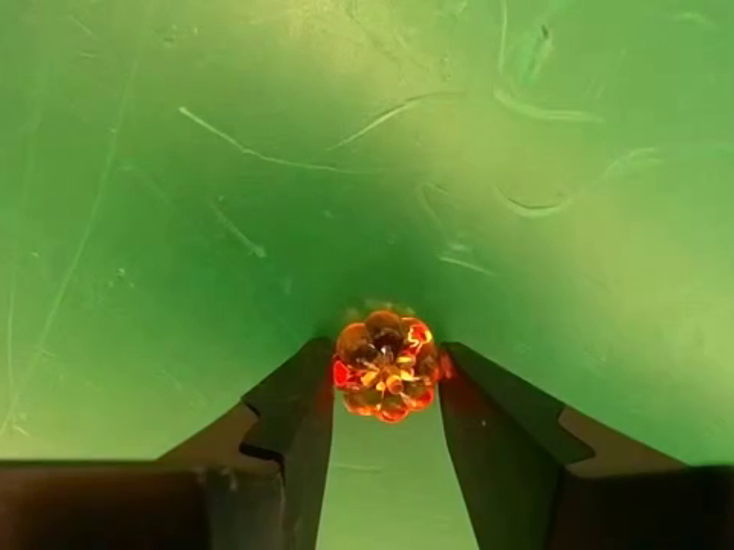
gripper lateral delta to the orange trinket: 0.002 meters left
